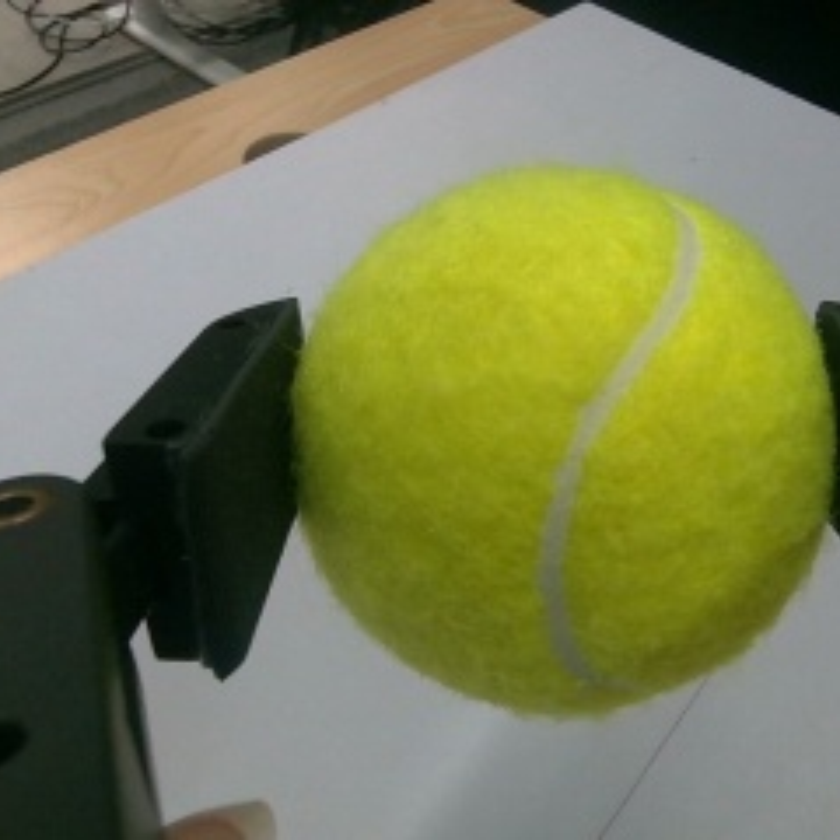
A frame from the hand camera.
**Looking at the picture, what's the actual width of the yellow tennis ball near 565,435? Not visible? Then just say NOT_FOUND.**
2.6in

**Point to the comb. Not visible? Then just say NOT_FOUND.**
NOT_FOUND

